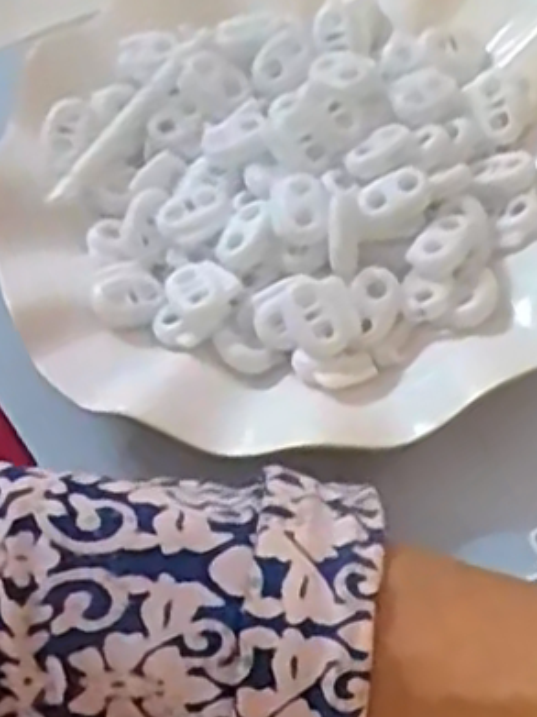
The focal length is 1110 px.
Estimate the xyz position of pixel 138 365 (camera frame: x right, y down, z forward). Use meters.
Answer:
(-0.036, 0.003, 0.312)

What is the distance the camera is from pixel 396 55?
0.356 meters

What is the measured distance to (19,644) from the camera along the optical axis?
9.32 inches

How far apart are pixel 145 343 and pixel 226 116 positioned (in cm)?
7.7

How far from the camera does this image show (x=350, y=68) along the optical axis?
0.346 metres

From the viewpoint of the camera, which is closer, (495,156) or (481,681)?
(481,681)

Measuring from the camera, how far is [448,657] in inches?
8.73

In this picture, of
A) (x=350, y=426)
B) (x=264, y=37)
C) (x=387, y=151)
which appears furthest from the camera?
(x=264, y=37)

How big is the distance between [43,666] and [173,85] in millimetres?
193

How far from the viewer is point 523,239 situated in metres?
0.321

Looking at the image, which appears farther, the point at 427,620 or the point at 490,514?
the point at 490,514

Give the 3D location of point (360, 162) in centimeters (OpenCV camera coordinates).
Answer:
(2.7, -5.6, 32.6)

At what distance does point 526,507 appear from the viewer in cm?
29.4

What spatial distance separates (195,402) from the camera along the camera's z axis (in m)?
0.302

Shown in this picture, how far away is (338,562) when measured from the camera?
0.770 feet

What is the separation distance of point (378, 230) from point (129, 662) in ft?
0.475

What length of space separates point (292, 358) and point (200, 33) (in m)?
0.120

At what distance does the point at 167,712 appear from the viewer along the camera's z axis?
0.231 m

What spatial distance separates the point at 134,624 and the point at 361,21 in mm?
217

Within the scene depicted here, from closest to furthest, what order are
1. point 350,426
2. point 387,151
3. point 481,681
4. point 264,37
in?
1. point 481,681
2. point 350,426
3. point 387,151
4. point 264,37

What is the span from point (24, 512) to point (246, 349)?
0.086 metres

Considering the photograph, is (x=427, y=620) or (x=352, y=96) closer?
(x=427, y=620)

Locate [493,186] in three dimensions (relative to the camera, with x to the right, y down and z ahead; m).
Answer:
(0.066, -0.050, 0.329)
